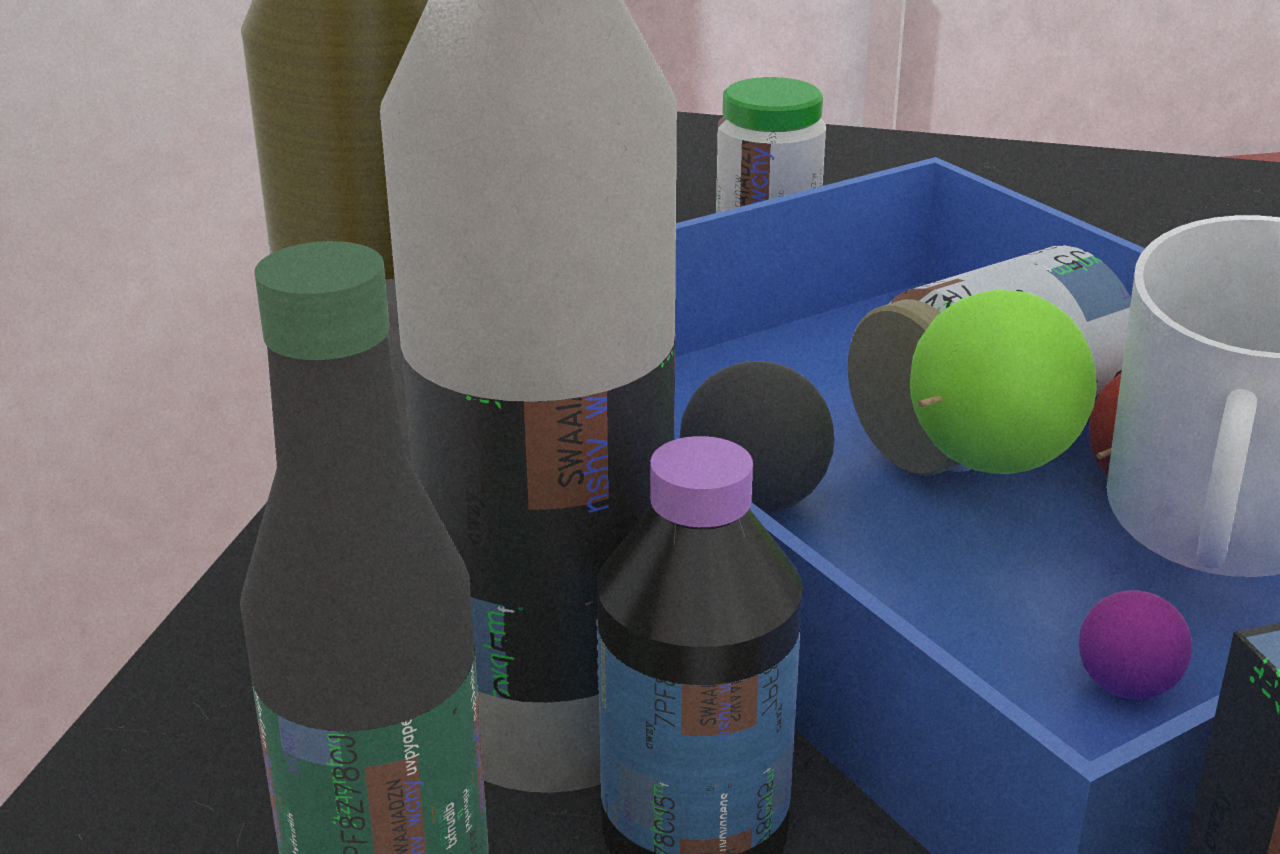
Planning a pinch grasp on the ball near column 1135, row 645: how wide is it?
A: 0.04 metres
B: 0.07 metres
-> A
Need to know the nearer one: the jar near column 769, row 141 or the mug.
A: the jar
B: the mug
-> B
Please give distance of the mug near column 1203, row 399 from the jar near column 769, row 141.
A: 0.27 metres
B: 0.39 metres
-> B
